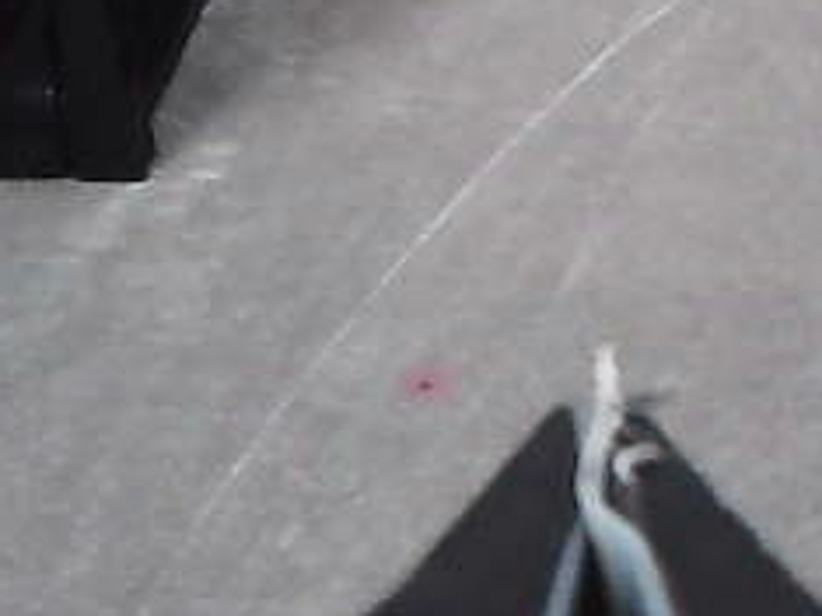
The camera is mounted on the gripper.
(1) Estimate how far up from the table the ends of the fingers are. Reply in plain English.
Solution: To bring its tips level with the table, the hand must descend 4.6 in.
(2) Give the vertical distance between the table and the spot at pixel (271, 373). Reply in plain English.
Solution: The spot at pixel (271, 373) is 0.0 in above the table.
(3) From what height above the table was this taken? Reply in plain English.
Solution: The lens's height over the table is 8.3 in.
